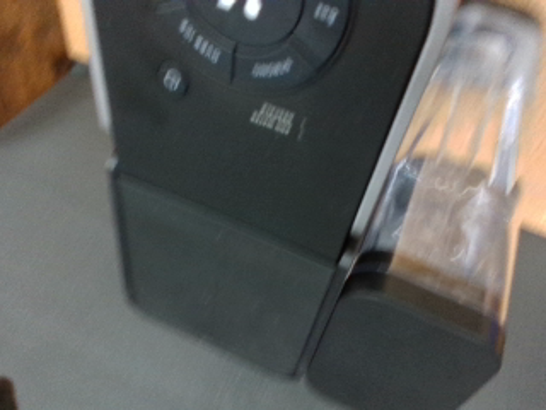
Compute the depth of the spot at pixel (473, 388) in camera coordinates.
A: 24.8 centimeters
B: 7.2 centimeters
C: 46.0 centimeters
D: 13.3 centimeters
A
Compute the depth of the spot at pixel (284, 212) in camera coordinates.
A: 10.0 centimeters
B: 21.4 centimeters
B
Compute the depth of the spot at pixel (67, 106) in camera coordinates.
A: 60.0 centimeters
B: 103.6 centimeters
C: 178.8 centimeters
D: 308.9 centimeters
A
Compute the depth of the spot at pixel (533, 349) in camera coordinates.
A: 31.1 centimeters
B: 20.7 centimeters
C: 46.8 centimeters
D: 70.5 centimeters
C
Compute the depth of the spot at pixel (369, 135) in camera coordinates.
A: 30.9 centimeters
B: 17.1 centimeters
B
Compute the depth of the spot at pixel (529, 33) in camera coordinates.
A: 19.6 centimeters
B: 40.0 centimeters
C: 81.5 centimeters
D: 166.0 centimeters
B
Is the spot at pixel (169, 241) nearer than 50 centimeters to the camera or not?
A: Yes
B: No
A
